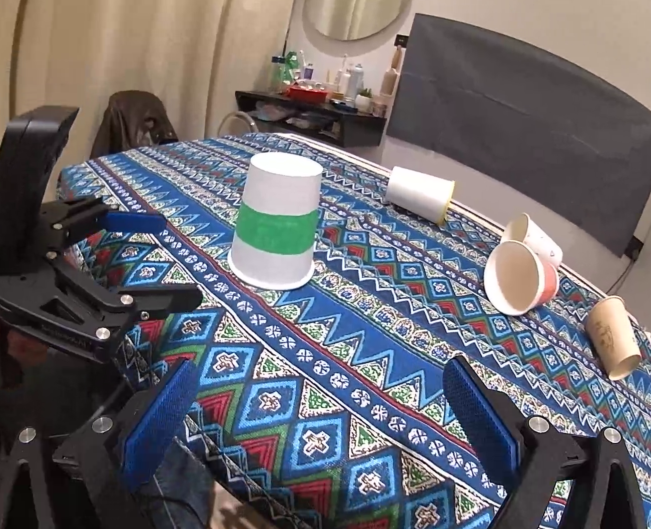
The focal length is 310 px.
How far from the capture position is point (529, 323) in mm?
278

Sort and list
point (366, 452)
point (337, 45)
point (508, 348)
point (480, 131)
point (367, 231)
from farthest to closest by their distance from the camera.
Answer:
point (337, 45)
point (480, 131)
point (367, 231)
point (508, 348)
point (366, 452)

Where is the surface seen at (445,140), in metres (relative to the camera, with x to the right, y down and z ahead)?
(0.484, -0.498, 1.104)

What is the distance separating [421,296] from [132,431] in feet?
0.84

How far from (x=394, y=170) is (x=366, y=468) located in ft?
1.23

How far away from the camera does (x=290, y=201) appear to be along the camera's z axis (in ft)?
0.67

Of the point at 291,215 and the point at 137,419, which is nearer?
the point at 137,419

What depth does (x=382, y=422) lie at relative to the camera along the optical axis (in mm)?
160

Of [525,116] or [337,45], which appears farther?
[337,45]

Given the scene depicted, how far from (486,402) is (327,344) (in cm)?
13.4

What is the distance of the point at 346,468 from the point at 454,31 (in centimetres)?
138.5

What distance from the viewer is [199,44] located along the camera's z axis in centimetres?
95.9

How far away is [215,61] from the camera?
3.488 ft

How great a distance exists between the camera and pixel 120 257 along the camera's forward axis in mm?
222

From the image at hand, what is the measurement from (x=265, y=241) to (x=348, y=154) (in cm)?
54.8

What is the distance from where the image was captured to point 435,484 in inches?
5.02

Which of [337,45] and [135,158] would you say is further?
[337,45]

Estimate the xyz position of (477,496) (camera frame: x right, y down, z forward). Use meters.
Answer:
(0.088, 0.130, 0.121)

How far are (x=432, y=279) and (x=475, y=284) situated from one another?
0.06 metres

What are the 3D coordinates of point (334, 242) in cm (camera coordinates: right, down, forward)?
(0.9, -2.3, 32.1)

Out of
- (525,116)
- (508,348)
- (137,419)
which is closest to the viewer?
(137,419)

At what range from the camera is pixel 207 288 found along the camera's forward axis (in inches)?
8.62

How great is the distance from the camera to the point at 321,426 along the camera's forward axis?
14.9 cm
